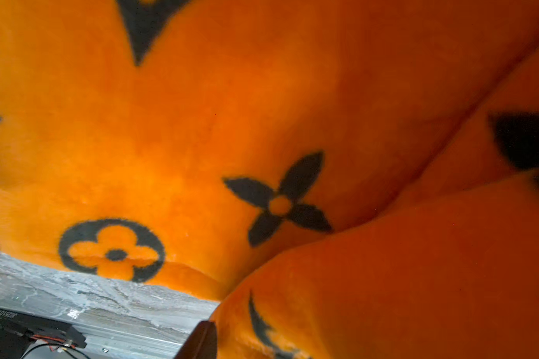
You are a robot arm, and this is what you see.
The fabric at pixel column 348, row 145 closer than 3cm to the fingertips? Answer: no
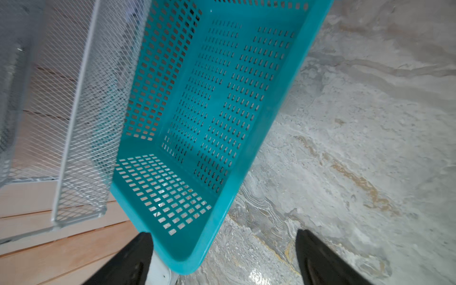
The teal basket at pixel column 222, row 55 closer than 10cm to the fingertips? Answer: no
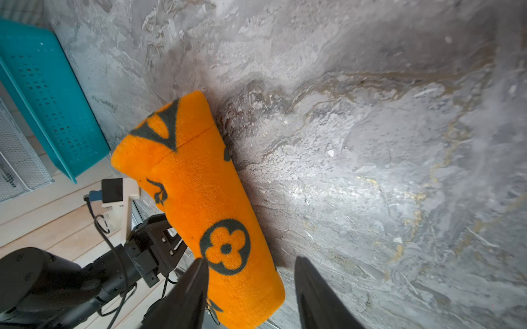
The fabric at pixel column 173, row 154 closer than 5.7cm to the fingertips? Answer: no
